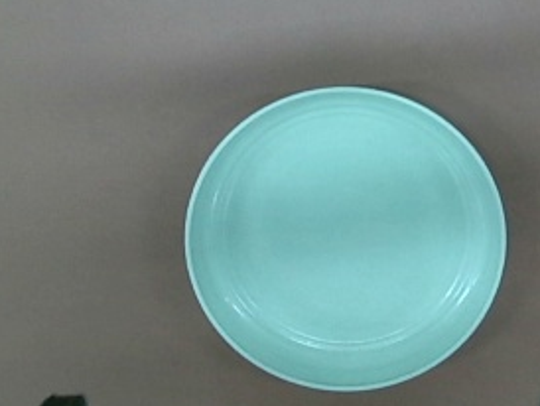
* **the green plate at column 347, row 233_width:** 199 millimetres.
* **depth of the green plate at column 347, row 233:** 495 millimetres.
